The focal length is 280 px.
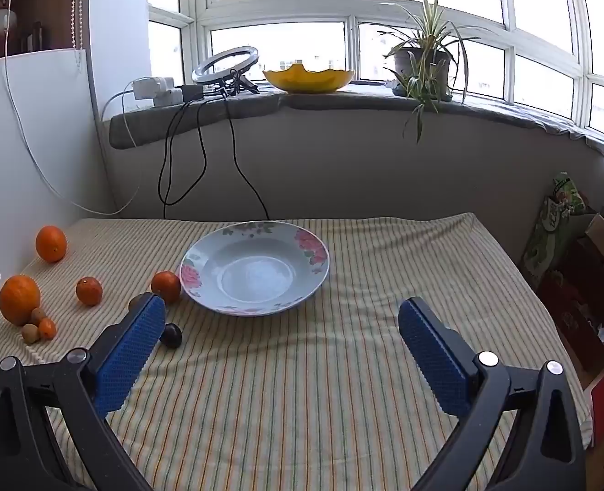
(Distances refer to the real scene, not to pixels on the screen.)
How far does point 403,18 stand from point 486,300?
4.191ft

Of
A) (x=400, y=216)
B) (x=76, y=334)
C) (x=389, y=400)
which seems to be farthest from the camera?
(x=400, y=216)

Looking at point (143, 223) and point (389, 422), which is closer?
point (389, 422)

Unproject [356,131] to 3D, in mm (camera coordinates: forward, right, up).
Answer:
(516, 110, 222)

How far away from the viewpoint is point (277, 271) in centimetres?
35.3

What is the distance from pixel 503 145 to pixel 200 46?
1.27 metres

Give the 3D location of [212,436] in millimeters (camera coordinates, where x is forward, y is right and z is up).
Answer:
(181, -67, -157)

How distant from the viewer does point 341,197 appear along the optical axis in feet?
1.95

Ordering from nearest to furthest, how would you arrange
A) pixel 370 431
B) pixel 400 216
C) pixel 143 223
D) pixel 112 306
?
1. pixel 370 431
2. pixel 112 306
3. pixel 143 223
4. pixel 400 216

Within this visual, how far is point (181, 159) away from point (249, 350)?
45.6cm

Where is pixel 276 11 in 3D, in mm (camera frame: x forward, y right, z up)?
(919, -90, 1024)

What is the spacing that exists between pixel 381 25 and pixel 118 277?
135.0 cm

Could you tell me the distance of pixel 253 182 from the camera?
1.909ft

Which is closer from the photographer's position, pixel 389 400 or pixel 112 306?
pixel 389 400

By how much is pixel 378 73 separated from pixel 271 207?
96.6 cm

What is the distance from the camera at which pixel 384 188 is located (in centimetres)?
58.1

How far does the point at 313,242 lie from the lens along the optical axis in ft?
1.19

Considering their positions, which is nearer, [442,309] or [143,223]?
[442,309]

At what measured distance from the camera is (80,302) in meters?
0.29

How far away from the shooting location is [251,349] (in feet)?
0.84

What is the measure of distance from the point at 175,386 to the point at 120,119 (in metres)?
0.59

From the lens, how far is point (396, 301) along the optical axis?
1.008 ft

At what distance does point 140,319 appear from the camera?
8.3 cm
